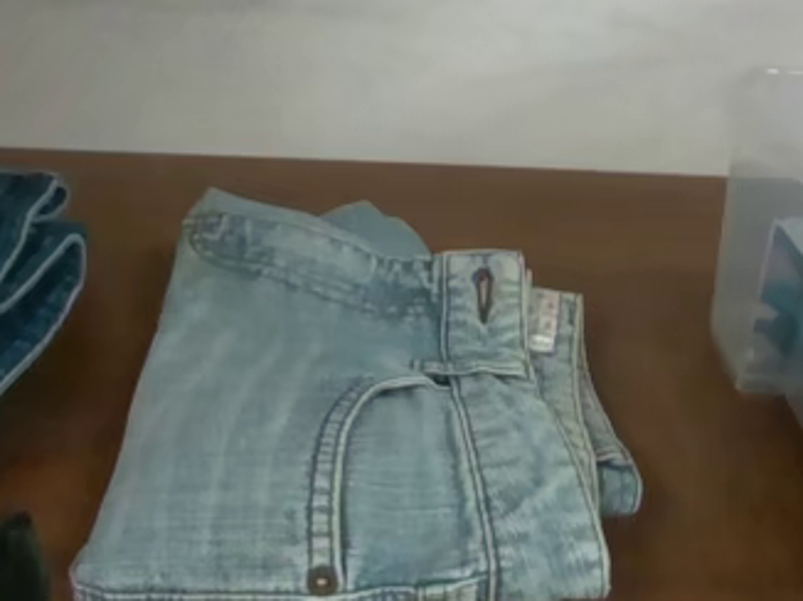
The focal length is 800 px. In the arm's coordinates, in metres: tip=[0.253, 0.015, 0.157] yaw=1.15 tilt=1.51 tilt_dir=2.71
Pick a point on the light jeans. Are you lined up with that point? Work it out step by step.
Light jeans: pixel (365, 415)
Where the gripper would land if lowered vertically: below the image
Offset right in the image ≈ -0.023 m
Offset up in the image ≈ 0.174 m
Image right, in the arm's axes = (cos(yaw), sin(yaw)) = (cos(1.15), sin(1.15)) = (0.408, 0.913)
Image up, in the arm's axes = (-sin(yaw), cos(yaw)) = (-0.913, 0.408)
Move = offset right × image right + offset up × image up = -0.023 × (0.408, 0.913) + 0.174 × (-0.913, 0.408) = (-0.168, 0.050) m
Goal = tip + move = (0.253, 0.015) + (-0.168, 0.050) = (0.085, 0.065) m
Length of the move = √((-0.168)² + 0.050²) = 0.175 m
Lined up (within 0.02 m)? 0.175 ≥ 0.02, so no
